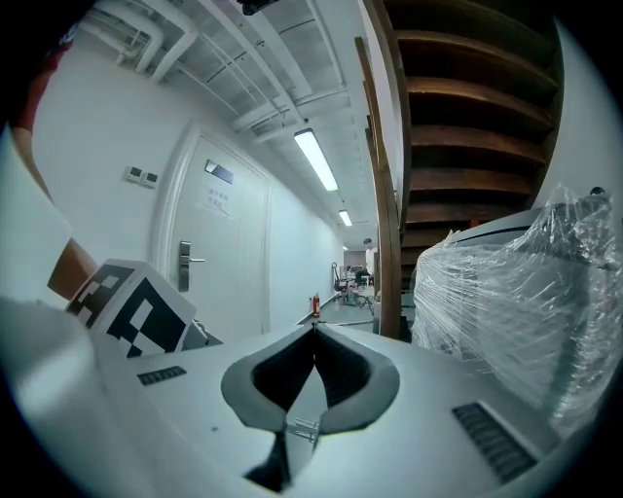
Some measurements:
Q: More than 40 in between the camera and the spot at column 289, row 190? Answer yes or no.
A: yes
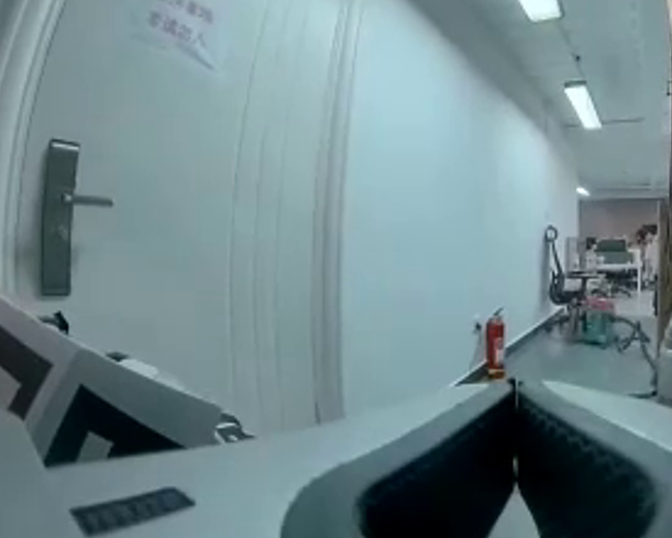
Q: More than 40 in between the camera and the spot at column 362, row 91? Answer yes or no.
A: yes
